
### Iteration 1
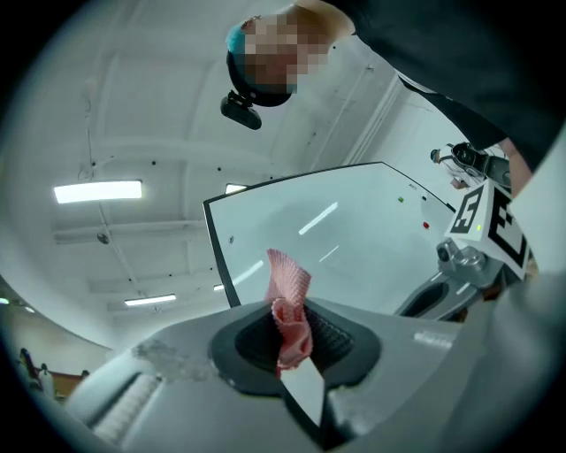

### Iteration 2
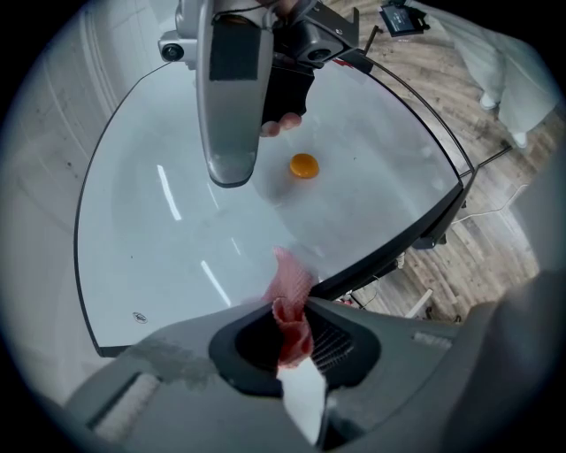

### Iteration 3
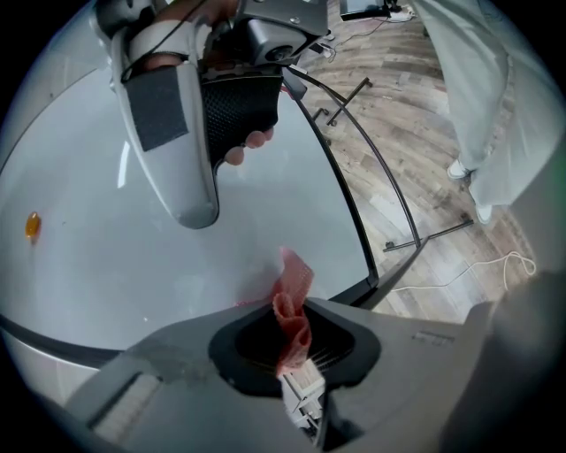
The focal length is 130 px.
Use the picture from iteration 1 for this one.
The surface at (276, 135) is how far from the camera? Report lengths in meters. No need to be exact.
2.2
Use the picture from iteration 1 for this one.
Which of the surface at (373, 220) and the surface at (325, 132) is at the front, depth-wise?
surface at (373, 220)
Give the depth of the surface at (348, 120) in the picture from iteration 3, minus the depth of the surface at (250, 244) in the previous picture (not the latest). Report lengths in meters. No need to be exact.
1.0
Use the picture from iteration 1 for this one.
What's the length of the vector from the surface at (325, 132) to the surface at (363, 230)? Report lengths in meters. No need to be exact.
3.3
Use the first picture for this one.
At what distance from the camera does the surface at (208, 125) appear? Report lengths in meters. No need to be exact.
1.6
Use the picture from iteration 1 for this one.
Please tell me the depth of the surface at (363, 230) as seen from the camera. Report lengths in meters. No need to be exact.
0.4
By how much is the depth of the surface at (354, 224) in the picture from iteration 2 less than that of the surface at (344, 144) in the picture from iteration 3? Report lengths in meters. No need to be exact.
1.1
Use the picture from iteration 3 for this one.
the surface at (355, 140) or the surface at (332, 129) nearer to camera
surface at (355, 140)
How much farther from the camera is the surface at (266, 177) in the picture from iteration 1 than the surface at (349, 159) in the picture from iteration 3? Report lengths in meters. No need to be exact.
1.5
